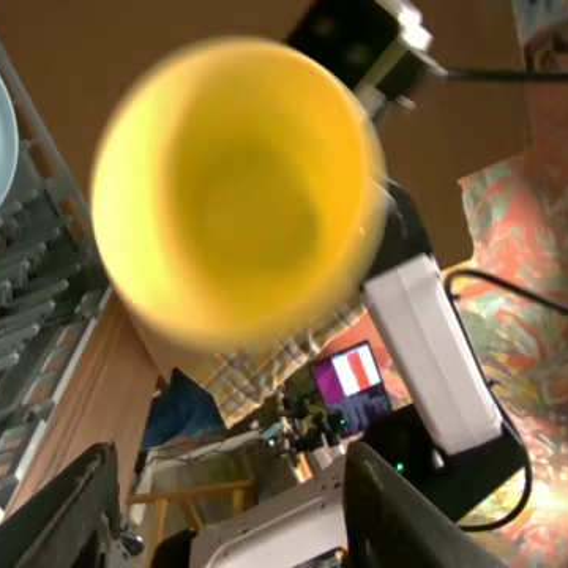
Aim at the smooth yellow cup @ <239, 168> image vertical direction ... up
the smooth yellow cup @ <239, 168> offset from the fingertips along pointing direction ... 12.2 centimeters
